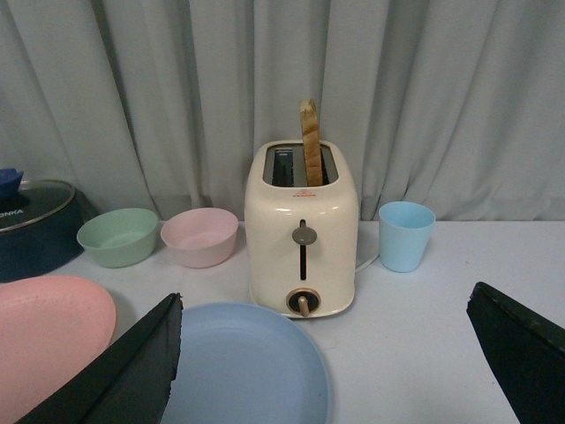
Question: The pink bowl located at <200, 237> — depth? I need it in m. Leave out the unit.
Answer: 0.593

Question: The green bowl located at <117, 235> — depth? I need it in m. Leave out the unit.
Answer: 0.592

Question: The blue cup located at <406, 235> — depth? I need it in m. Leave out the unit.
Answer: 0.465

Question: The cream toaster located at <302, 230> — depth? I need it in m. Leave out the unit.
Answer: 0.351

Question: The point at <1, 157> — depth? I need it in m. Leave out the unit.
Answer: 0.572

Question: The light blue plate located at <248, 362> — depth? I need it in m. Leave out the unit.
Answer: 0.380

